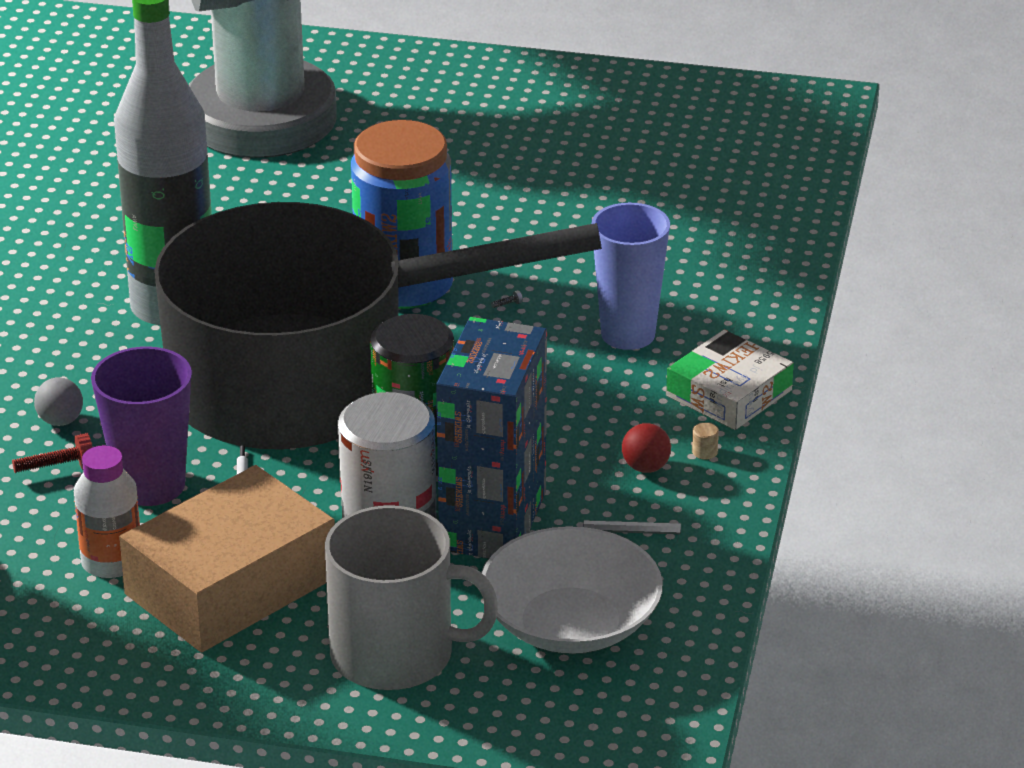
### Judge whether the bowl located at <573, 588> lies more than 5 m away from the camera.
No.

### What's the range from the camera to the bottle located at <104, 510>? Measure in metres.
2.36

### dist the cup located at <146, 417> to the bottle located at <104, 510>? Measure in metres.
0.09

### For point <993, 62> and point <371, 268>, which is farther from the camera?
point <993, 62>

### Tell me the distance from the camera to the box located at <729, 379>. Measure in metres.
2.56

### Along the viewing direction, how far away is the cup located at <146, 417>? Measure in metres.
2.41

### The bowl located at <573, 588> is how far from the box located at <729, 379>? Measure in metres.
0.28

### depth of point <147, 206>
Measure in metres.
2.61

